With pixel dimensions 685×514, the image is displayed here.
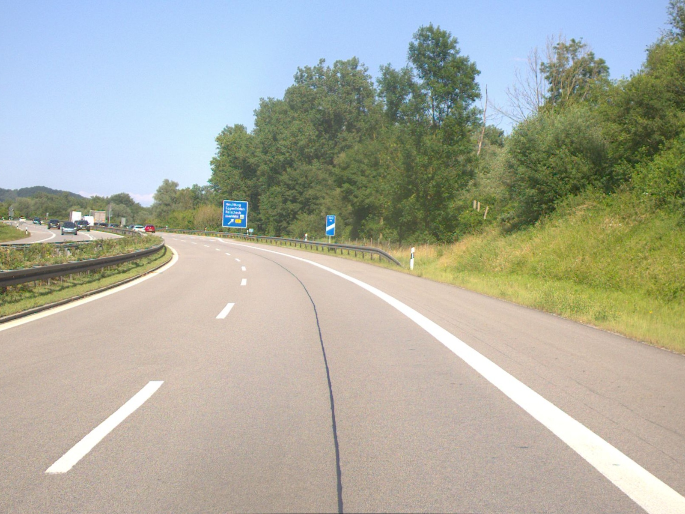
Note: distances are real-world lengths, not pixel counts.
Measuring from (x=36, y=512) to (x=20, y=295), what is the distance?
2216 cm

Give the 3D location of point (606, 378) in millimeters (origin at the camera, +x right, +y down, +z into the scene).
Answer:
(2769, 1262, 15354)

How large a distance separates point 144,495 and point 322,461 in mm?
1601

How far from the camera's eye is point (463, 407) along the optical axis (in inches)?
509

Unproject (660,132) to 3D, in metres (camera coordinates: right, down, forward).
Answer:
(12.16, -4.71, 55.96)

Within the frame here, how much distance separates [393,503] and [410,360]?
9156 millimetres

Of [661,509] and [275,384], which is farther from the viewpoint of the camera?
[275,384]

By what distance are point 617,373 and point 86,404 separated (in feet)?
19.6

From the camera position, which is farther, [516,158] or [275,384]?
[516,158]

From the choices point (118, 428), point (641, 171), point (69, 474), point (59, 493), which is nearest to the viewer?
point (59, 493)

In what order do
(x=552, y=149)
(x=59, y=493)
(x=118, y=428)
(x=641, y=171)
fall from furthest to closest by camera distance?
1. (x=552, y=149)
2. (x=641, y=171)
3. (x=118, y=428)
4. (x=59, y=493)

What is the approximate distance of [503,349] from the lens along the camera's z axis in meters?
19.3

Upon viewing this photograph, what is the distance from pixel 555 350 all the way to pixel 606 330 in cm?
419

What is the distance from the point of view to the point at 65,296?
32.3 meters

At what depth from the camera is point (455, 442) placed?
10.8 meters

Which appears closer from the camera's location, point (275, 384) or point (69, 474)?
point (69, 474)

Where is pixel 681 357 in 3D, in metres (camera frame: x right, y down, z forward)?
(4.15, 1.23, 17.94)

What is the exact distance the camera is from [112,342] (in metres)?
20.8

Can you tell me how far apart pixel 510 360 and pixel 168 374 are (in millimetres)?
4279

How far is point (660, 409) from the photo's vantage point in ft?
41.6

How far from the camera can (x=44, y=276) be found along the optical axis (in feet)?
105

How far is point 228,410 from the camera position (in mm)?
12761

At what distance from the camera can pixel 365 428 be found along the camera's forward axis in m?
11.5
